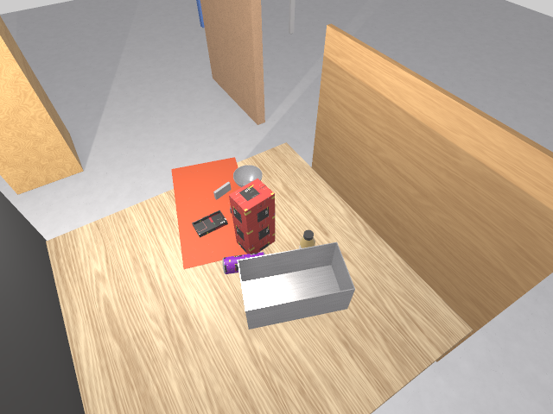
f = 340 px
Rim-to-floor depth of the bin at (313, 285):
12.8 centimeters
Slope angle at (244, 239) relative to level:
90°
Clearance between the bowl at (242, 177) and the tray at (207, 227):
11.8 centimeters
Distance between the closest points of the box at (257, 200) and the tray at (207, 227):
8.2 centimeters
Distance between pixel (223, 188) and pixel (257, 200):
34.8 centimeters
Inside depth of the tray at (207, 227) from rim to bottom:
1.3 centimeters
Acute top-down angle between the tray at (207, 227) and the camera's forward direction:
58°
